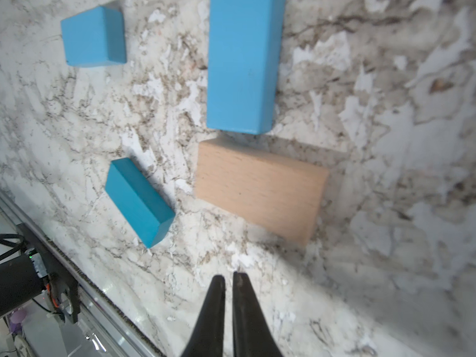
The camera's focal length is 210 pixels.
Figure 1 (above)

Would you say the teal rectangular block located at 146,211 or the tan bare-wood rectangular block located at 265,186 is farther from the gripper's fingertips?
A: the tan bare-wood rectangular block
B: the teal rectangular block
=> B
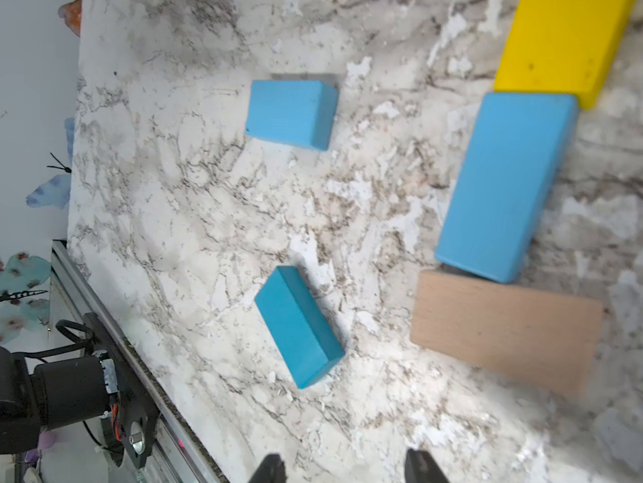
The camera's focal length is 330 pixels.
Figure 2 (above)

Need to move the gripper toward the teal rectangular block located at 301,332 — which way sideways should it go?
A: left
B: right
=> A
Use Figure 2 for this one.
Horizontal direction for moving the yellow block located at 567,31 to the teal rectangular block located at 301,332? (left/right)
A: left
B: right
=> A
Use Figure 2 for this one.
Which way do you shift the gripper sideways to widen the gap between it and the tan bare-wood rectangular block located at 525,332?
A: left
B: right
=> A
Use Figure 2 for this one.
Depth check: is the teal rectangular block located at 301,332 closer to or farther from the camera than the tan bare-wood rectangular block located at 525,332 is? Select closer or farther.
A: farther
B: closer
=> A
